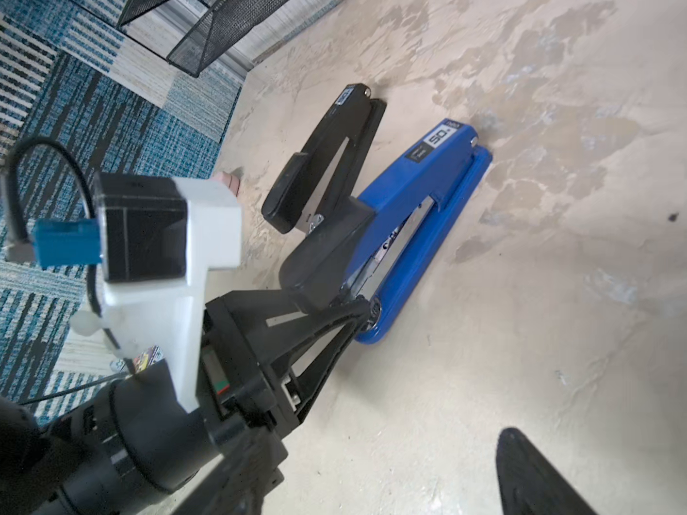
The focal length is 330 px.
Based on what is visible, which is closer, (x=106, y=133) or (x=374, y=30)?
(x=374, y=30)

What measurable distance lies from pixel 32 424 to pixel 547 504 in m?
0.183

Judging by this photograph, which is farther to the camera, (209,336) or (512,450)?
(209,336)

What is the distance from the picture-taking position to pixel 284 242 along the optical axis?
0.382m

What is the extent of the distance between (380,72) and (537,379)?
31.0cm

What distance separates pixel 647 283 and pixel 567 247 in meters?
0.038

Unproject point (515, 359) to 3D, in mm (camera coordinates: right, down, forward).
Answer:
(92, 51, 164)

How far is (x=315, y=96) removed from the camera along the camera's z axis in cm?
43.9

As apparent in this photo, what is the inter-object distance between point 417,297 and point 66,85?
68.1 centimetres

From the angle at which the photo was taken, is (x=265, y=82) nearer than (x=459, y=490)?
No

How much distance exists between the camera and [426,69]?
289 mm

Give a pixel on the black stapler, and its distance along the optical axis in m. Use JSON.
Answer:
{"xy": [326, 153], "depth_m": 0.298}

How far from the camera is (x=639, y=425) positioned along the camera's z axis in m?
0.120

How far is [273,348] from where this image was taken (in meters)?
0.167

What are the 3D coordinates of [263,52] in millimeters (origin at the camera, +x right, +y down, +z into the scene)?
(-149, -370, 664)

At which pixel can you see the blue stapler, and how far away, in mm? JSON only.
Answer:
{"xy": [426, 199], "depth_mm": 208}

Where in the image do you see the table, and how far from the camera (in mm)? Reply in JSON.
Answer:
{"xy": [628, 280], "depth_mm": 137}

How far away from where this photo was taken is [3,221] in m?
0.557

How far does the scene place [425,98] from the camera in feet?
0.917

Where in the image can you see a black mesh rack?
(224,23)

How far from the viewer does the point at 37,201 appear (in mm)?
580
